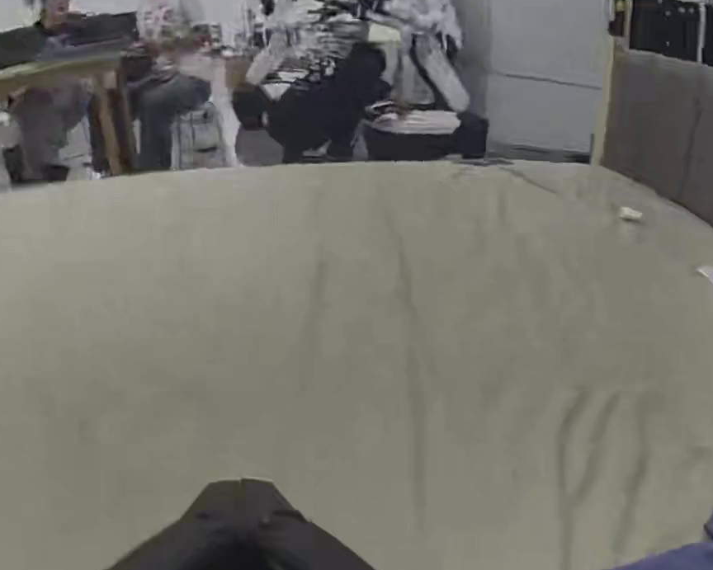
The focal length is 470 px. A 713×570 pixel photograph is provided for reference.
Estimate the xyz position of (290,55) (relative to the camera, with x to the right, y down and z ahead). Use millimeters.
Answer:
(-456, -1868, 3515)

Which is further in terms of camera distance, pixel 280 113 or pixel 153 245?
pixel 280 113

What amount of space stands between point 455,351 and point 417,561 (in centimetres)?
23.6

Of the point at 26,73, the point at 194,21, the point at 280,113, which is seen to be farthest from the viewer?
the point at 280,113

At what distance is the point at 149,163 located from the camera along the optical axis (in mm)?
1918

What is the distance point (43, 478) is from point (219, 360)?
197 mm

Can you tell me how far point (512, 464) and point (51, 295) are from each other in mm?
540

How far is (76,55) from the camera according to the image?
4.426ft

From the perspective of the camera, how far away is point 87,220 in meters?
0.71

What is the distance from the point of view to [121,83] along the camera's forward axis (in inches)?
74.63

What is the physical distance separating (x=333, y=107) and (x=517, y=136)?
5.052 ft

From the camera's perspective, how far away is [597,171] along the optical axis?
4.005 feet

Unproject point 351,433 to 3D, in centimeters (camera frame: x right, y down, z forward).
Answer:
(0.0, 11.9, 36.9)

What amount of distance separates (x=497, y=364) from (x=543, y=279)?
0.735ft

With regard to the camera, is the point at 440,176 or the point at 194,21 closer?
the point at 440,176

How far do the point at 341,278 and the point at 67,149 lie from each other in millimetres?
2102

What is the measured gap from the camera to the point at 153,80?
1.94m

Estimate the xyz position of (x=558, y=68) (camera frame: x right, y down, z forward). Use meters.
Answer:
(1.513, -1.493, 3.002)

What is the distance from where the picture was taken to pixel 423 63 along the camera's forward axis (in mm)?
2495

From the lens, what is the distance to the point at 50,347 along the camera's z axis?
409 millimetres

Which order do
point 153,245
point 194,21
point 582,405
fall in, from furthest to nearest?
point 194,21 > point 153,245 > point 582,405

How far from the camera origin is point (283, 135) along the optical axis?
2391 millimetres

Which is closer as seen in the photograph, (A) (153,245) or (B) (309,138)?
(A) (153,245)
